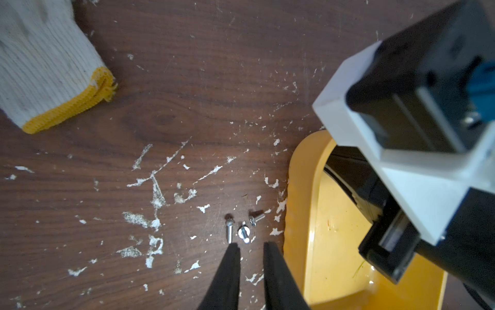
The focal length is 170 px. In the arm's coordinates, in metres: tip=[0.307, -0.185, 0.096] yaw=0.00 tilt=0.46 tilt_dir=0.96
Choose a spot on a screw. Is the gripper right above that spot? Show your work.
Screw: at (253, 220)
Where the gripper would land: (226, 198)
Error right in the picture ≈ 0.027 m
Error up in the picture ≈ -0.023 m
Picture right, in the arm's axes = (cos(yaw), sin(yaw)) = (cos(0.00), sin(0.00)) = (1.000, 0.000)
Picture up, in the arm's axes = (-sin(yaw), cos(yaw)) = (0.000, 1.000)
Move = error right · picture right + error up · picture up = 0.027 · (1.000, 0.000) + (-0.023) · (0.000, 1.000) = (0.027, -0.023) m
Target = tip + move = (0.307, -0.185) + (0.027, -0.023) = (0.334, -0.208) m
Length of the move = √(0.027² + (-0.023)²) = 0.035 m
Lined up (within 0.02 m)? 0.035 ≥ 0.02, so no
